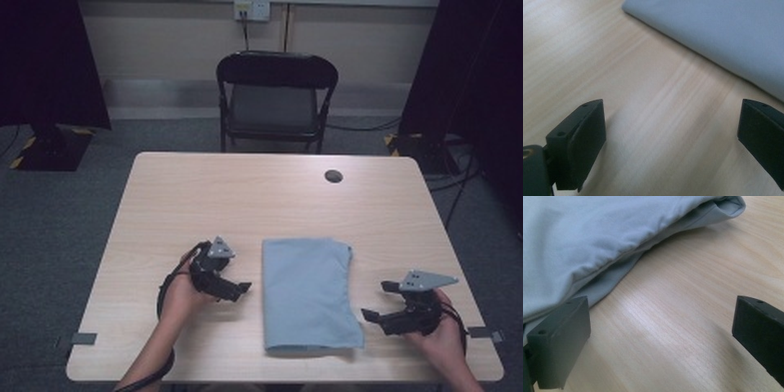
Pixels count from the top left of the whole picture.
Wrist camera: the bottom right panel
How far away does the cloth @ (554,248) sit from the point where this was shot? 12.2 cm
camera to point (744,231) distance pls 16.4 cm
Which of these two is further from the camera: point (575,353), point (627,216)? Point (627,216)
